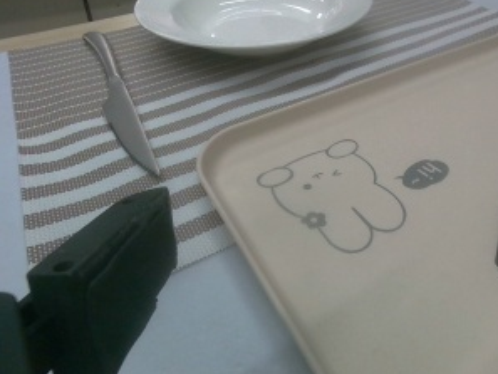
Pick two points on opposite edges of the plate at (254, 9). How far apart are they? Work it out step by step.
Physical size ≈ 18.7 cm
Edge pixels: (136, 16), (364, 16)
Apparent size = 364 − 136 = 228 px
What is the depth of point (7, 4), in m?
1.03
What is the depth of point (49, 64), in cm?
31.1
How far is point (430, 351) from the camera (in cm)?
14.2
